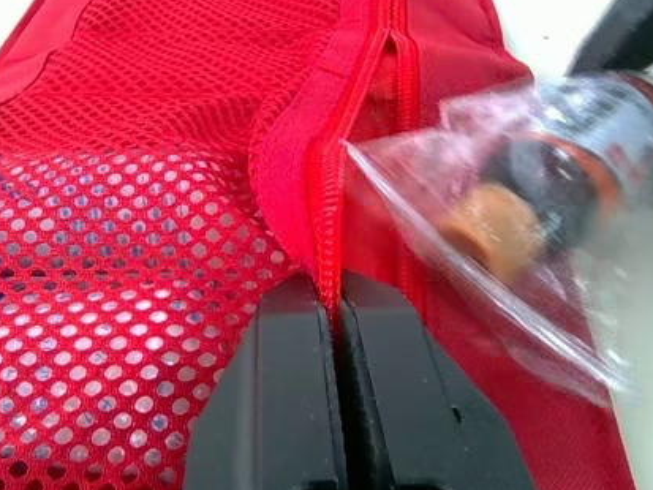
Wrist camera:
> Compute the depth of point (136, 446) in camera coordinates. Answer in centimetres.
9.4 centimeters
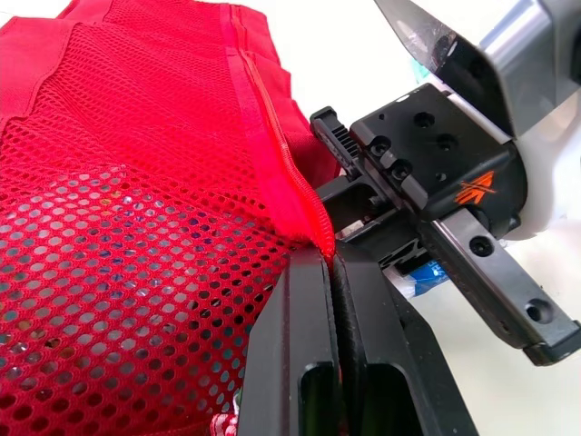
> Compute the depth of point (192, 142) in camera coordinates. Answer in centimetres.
14.5 centimeters
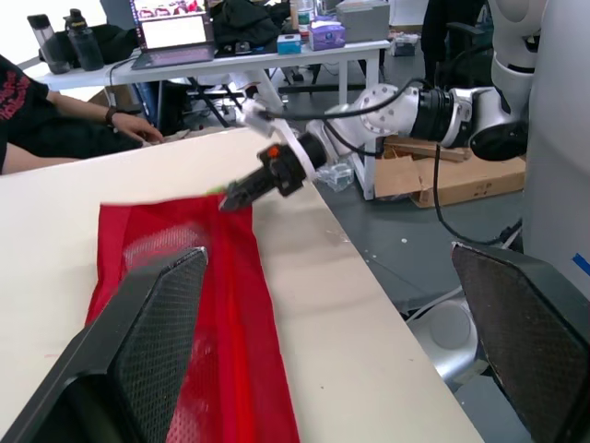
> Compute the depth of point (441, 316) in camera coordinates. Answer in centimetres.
46.9 centimeters
